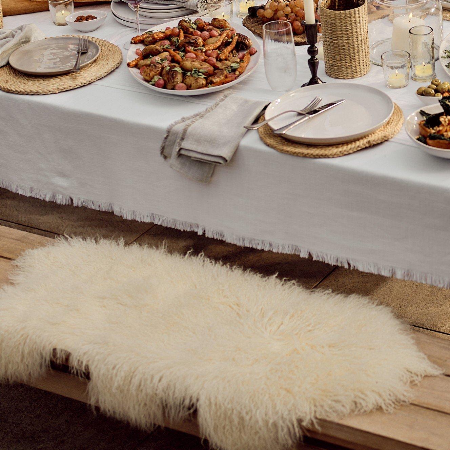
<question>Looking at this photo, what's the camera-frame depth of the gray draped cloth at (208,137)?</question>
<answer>It's about 7.5 feet away.</answer>
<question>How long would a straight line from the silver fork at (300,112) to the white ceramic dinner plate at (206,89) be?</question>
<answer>1.0 feet</answer>
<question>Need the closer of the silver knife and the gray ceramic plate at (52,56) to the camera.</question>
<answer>The silver knife is the nearer one.</answer>
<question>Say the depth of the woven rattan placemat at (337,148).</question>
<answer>Roughly 7.1 feet.</answer>
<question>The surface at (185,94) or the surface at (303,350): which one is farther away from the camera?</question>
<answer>The surface at (185,94), it's more distant.</answer>
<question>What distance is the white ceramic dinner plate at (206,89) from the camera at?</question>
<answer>Approximately 7.9 feet.</answer>
